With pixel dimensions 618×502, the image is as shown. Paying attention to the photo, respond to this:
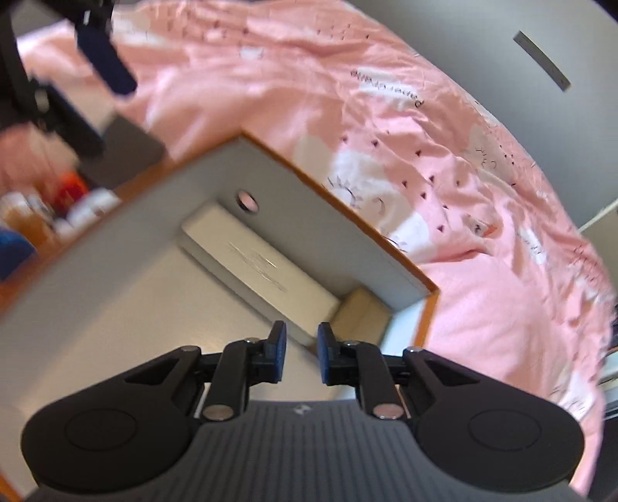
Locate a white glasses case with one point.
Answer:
[255,267]

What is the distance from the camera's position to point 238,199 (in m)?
0.271

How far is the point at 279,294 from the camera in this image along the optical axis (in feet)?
0.852

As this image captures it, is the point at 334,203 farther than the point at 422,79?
No

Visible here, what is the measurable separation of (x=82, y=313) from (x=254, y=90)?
316mm

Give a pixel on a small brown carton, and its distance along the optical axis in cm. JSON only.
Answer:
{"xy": [363, 313], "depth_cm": 25.0}

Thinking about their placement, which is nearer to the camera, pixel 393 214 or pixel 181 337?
pixel 181 337

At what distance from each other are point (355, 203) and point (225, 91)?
216 mm

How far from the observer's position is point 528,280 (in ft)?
1.536

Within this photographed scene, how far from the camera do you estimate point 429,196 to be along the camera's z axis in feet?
1.378

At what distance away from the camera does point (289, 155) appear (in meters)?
0.329

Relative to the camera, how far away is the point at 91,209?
19.3cm

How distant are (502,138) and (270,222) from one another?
925 mm

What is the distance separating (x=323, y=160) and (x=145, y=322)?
0.916 ft

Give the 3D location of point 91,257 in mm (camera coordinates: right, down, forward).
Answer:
(-139, -2, 151)

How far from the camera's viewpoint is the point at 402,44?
0.784 m

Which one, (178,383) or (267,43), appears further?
(267,43)

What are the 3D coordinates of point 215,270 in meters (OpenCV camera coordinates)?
(-0.084, 0.010, 0.260)

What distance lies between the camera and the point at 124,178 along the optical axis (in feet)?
0.743
